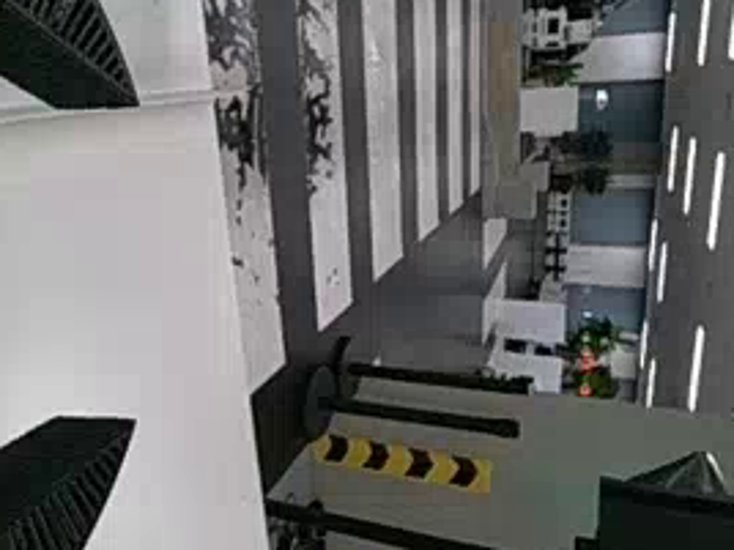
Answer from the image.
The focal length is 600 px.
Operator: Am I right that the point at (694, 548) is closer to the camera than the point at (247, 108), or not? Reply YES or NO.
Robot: YES
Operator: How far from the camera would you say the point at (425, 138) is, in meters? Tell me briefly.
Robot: 4.20 metres from the camera.
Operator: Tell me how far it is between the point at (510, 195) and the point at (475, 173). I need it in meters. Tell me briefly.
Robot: About 0.82 metres apart.
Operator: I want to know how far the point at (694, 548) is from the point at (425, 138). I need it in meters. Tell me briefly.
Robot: My estimate is 3.19 metres.
